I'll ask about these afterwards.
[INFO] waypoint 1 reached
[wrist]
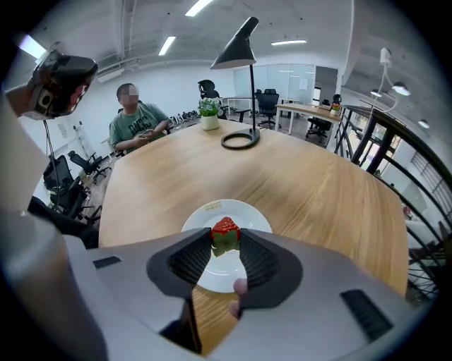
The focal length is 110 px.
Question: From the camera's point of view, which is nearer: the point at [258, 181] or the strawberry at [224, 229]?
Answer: Of the point at [258, 181] and the strawberry at [224, 229], the camera is closer to the strawberry at [224, 229].

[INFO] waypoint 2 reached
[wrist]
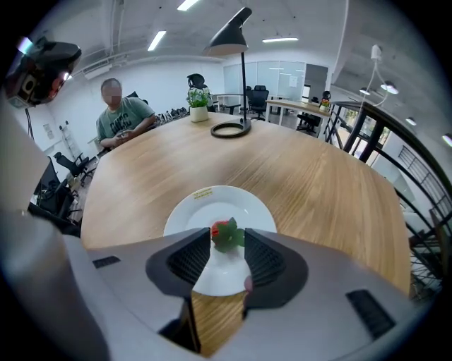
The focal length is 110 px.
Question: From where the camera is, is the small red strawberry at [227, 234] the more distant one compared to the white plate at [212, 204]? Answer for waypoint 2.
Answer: nope

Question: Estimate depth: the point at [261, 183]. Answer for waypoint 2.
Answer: The camera sees the point at [261, 183] at a depth of 198 mm.

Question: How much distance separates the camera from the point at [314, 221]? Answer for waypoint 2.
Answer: The depth of the point at [314, 221] is 132 mm.

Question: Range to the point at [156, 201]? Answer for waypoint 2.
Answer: The scene depth at the point at [156, 201] is 177 mm.

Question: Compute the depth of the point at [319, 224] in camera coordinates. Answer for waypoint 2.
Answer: The point at [319, 224] has a depth from the camera of 127 mm.

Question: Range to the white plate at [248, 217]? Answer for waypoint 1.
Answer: The depth of the white plate at [248, 217] is 182 mm.

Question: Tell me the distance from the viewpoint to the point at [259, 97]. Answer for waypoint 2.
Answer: Seen from the camera, the point at [259, 97] lies at a depth of 2606 mm.

